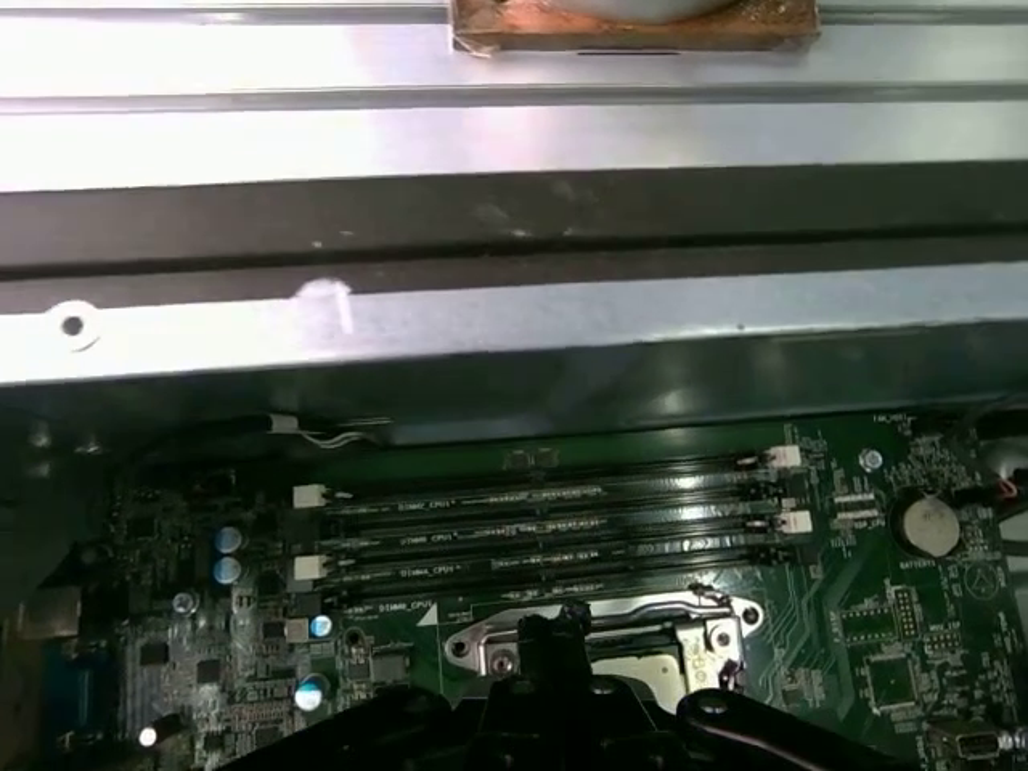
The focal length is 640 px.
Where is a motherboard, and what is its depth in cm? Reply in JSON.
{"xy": [808, 566], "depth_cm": 21.4}
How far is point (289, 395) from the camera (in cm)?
13.8
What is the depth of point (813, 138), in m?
0.27
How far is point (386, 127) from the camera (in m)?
0.25
